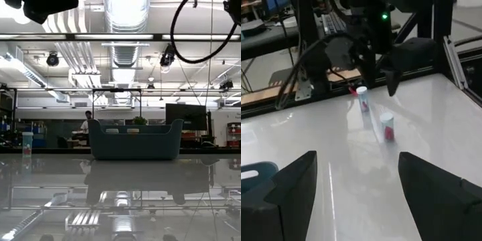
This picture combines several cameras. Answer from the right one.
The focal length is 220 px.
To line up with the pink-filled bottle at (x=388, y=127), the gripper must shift right.
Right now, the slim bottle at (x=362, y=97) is 44.0 centimeters from the gripper tips.
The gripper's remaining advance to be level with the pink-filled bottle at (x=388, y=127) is 30.7 centimeters.
